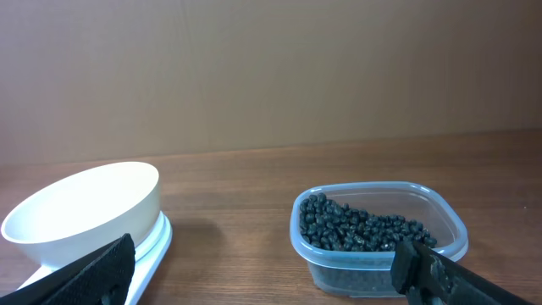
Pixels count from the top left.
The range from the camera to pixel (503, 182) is 16 inches.
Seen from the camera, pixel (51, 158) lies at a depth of 29 inches.
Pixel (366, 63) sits 22 inches from the camera.
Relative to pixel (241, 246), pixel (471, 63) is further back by 6 inches.
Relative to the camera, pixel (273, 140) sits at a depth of 25 inches.
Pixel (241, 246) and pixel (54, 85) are 24 inches apart.
